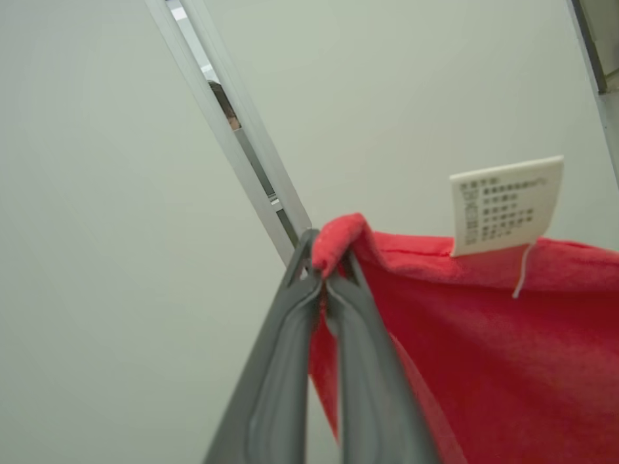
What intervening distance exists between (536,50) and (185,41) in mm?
831

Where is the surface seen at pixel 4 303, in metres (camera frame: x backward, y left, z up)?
(-0.453, 0.444, -0.105)

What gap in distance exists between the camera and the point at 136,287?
51.3 cm

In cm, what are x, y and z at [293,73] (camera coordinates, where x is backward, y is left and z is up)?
(-56.6, 2.8, 28.6)

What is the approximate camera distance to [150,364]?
0.531 m

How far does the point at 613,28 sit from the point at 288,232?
14.388 ft

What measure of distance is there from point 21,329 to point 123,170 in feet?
0.918

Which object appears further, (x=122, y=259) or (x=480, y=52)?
(x=480, y=52)

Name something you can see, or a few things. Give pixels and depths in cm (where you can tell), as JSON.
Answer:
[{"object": "pale wall", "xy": [56, 259], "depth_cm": 47.0}, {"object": "white label", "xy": [505, 203]}]

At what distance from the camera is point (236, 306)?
57.1cm

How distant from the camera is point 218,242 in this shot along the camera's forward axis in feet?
1.803

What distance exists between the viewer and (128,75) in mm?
479

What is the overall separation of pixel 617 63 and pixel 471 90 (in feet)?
12.667

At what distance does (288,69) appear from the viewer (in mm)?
563

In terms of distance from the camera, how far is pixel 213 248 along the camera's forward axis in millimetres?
548

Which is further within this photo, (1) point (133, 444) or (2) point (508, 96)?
(2) point (508, 96)

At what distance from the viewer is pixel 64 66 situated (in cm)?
44.9
